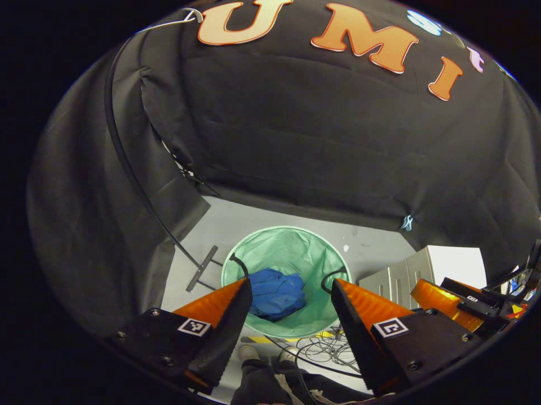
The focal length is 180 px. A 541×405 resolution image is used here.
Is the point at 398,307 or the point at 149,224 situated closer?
the point at 398,307

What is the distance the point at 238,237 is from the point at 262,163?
52.1cm

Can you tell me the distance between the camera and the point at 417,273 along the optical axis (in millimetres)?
390

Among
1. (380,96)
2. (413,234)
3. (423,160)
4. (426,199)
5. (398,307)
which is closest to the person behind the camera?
(398,307)

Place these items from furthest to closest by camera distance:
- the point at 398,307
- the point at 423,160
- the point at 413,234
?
1. the point at 413,234
2. the point at 423,160
3. the point at 398,307

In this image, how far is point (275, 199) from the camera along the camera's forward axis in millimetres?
1054

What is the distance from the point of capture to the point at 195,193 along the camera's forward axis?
1082 millimetres

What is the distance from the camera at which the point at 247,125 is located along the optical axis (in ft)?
2.225

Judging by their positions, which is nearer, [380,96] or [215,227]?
[380,96]

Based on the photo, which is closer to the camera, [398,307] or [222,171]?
[398,307]

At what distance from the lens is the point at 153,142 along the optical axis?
68.5 cm

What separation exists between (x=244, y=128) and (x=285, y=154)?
0.222 m

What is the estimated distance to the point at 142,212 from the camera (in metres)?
0.786

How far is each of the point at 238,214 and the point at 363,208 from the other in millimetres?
779

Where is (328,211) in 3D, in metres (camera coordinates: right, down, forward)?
(0.346, 0.063, 1.040)

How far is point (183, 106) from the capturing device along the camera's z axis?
642 millimetres

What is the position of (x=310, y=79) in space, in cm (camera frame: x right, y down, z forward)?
(11.2, -46.4, 45.0)

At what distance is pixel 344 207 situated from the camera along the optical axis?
0.980m

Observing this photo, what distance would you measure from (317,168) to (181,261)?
3.091ft

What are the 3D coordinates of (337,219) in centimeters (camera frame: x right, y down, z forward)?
(42.2, 12.0, 108.2)

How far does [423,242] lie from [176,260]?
173.6 centimetres

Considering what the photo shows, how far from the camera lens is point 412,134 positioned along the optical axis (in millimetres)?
495

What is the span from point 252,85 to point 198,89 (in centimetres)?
24.2
